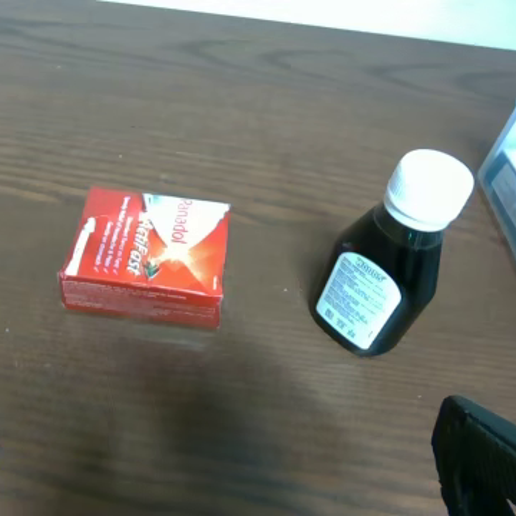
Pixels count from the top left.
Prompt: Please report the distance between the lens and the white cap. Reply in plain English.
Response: Looks like 18.3 centimetres.

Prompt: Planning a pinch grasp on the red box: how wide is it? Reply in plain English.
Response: Around 7.9 centimetres, I'd say.

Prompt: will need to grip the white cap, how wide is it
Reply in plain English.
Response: About 3.0 centimetres.

